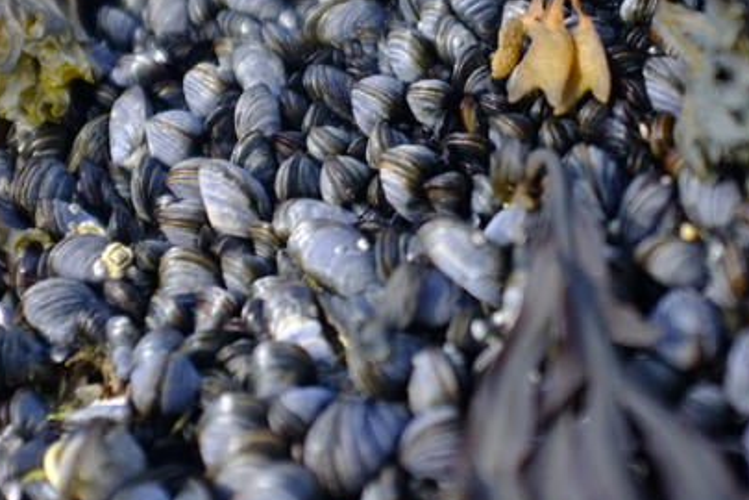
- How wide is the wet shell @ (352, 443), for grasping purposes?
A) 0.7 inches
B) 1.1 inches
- A)
